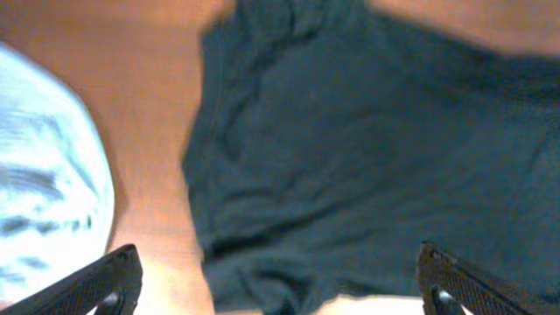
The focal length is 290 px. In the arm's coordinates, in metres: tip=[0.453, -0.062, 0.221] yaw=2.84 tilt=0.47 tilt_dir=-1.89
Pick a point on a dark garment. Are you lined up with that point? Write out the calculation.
Dark garment: pixel (374, 147)
Spot straight below the gripper: (278, 189)
Offset right in the image ≈ 0.109 m
Offset up in the image ≈ 0.051 m
Image right, in the arm's axes = (cos(yaw), sin(yaw)) = (cos(2.84), sin(2.84)) = (-0.955, 0.297)
Image up, in the arm's axes = (-sin(yaw), cos(yaw)) = (-0.297, -0.955)
Move = offset right × image right + offset up × image up = 0.109 × (-0.955, 0.297) + 0.051 × (-0.297, -0.955) = (-0.119, -0.016) m
New position = tip + move = (0.453, -0.062) + (-0.119, -0.016) = (0.334, -0.078) m
Distance to move = √((-0.119)² + (-0.016)²) = 0.120 m
Lined up (within 0.02 m)? 0.120 ≥ 0.02, so no
